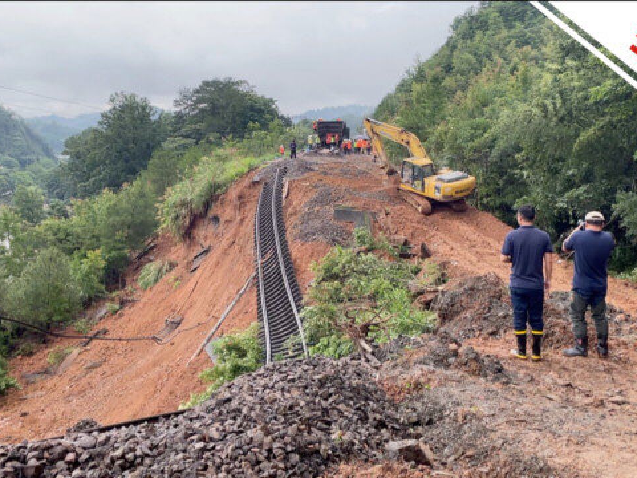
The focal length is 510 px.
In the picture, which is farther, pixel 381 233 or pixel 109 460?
pixel 381 233

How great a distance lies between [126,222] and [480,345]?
69.9 ft

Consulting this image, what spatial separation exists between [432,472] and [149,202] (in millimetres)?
24390

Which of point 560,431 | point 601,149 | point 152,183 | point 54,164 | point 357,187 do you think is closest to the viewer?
point 560,431

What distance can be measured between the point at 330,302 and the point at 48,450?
16.7 feet

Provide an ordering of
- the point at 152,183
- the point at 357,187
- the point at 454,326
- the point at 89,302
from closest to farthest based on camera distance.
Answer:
the point at 454,326, the point at 357,187, the point at 89,302, the point at 152,183

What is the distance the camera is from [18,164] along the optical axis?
46086mm

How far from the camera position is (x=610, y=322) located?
7.15 m

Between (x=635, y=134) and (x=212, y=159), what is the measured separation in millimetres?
18974

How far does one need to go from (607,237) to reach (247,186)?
1575 centimetres

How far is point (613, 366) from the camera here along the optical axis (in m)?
5.75

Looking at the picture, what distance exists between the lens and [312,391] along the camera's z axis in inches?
197

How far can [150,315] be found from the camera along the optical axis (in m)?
17.4

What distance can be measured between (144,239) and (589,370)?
906 inches

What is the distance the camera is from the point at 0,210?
101 ft

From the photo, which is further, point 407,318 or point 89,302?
point 89,302

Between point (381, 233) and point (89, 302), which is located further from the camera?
point (89, 302)

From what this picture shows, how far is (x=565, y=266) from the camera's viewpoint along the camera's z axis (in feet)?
47.1

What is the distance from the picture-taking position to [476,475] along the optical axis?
3831mm

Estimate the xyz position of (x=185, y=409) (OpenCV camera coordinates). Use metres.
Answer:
(-1.67, 2.13, 6.38)

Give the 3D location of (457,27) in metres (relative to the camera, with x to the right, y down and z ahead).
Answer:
(15.65, -23.80, 57.13)

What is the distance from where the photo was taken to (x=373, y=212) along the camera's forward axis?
15.4 meters

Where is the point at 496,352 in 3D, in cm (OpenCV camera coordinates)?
(221, 141, 630)
